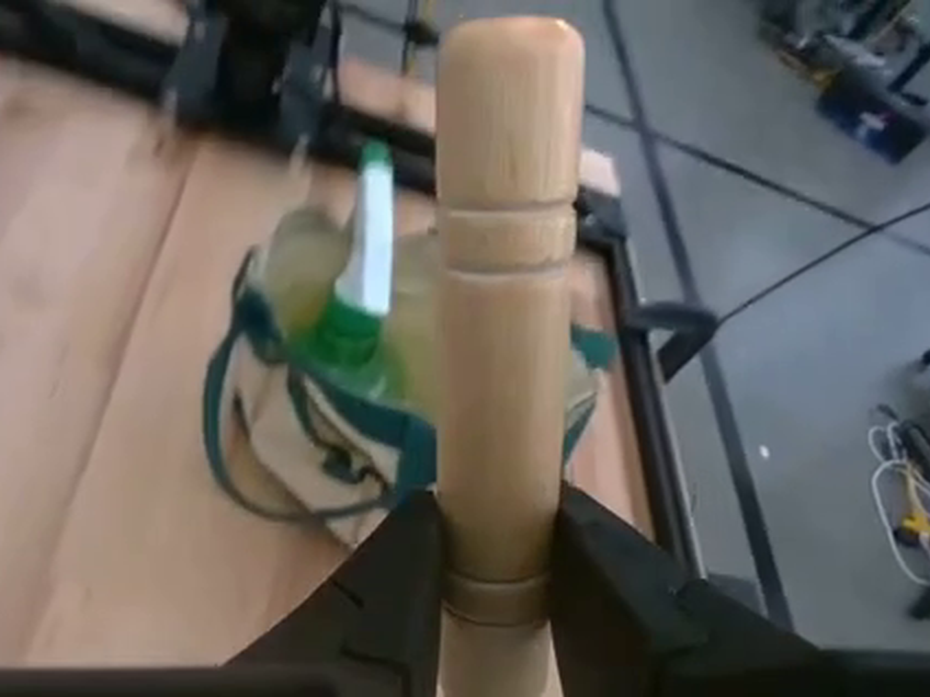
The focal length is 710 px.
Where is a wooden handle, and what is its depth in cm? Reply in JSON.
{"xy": [512, 58], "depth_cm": 7.7}
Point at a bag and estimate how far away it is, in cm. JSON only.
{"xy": [343, 441], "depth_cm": 33.5}
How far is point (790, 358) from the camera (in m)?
2.38
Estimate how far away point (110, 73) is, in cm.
56.6
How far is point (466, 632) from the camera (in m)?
0.10
